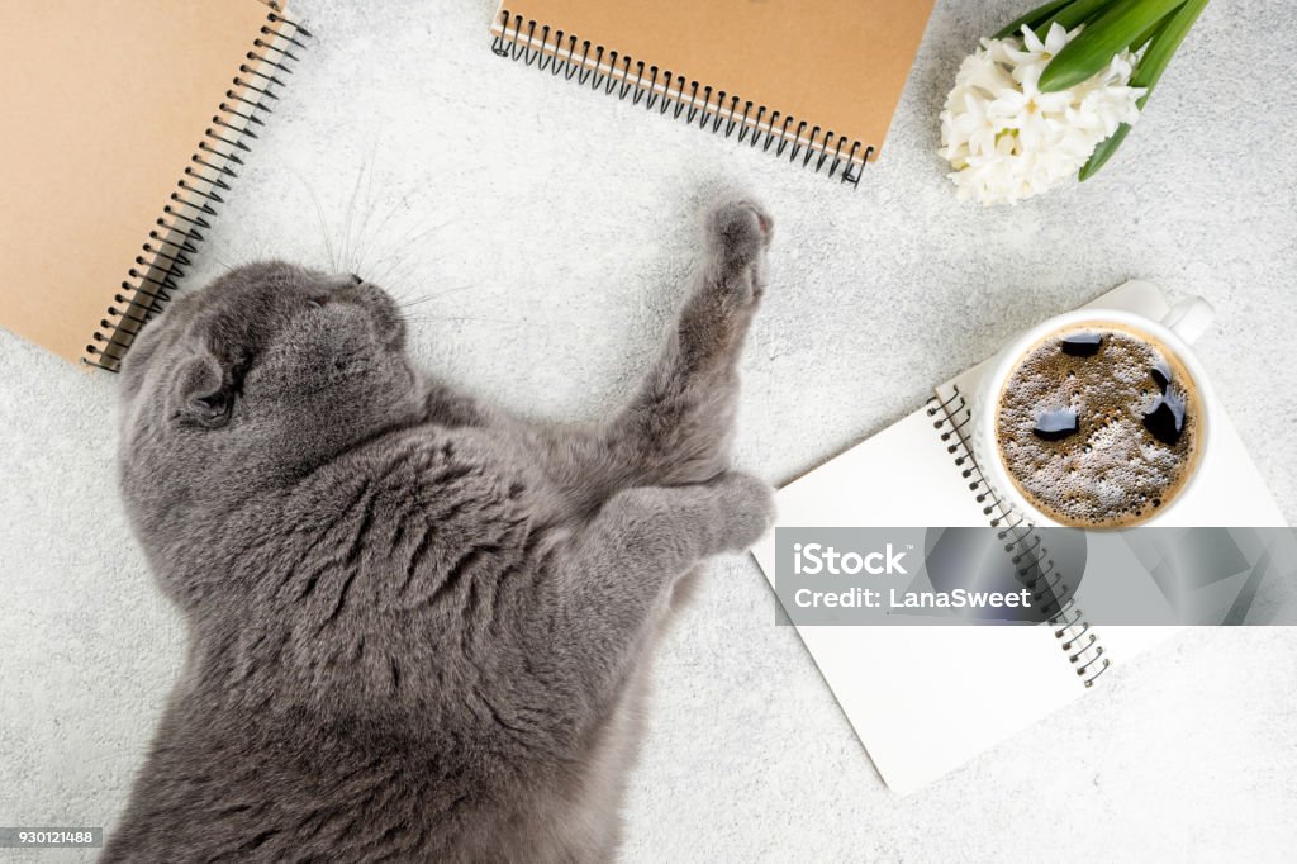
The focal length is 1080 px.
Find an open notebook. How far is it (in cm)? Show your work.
Pixel: (972, 663)
Endpoints: (844, 706), (1221, 414)
Size in the image = √((1221 − 844)² + (706 − 414)²) = 477 px
Real size ≈ 21.7 cm
Distance from the camera = focal length × real size / size in the image = 1080 × 21.7 / 477 = 49.1 cm
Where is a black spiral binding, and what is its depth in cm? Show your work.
Pixel: (679, 98)
Endpoints: (499, 31), (865, 165)
Size in the image = √((865 − 499)² + (165 − 31)²) = 390 px
Real size ≈ 17.5 cm
Distance from the camera = focal length × real size / size in the image = 1080 × 17.5 / 390 = 48.5 cm
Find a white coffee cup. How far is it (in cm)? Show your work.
Pixel: (1092, 318)
Endpoints: (973, 447), (1214, 316)
Size in the image = √((1214 − 973)² + (447 − 316)²) = 274 px
Real size ≈ 11.1 cm
Distance from the camera = focal length × real size / size in the image = 1080 × 11.1 / 274 = 43.8 cm
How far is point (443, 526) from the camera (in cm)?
42.0
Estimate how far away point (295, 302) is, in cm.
42.8
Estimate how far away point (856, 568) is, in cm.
50.0
